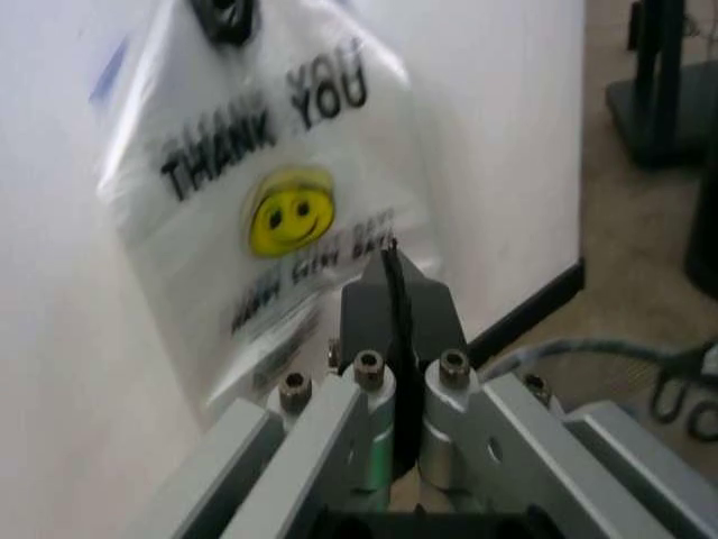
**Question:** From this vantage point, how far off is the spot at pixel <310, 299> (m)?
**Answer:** 0.464 m.

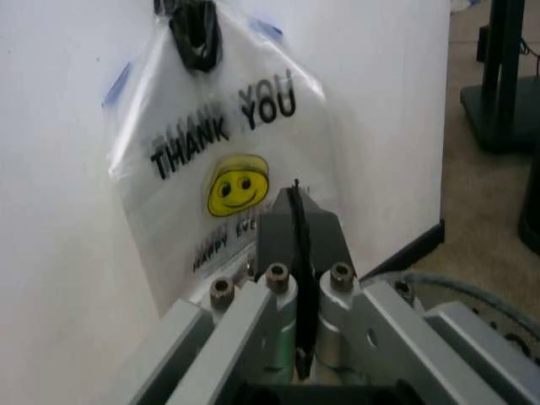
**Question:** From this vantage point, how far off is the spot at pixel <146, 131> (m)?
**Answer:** 0.346 m.

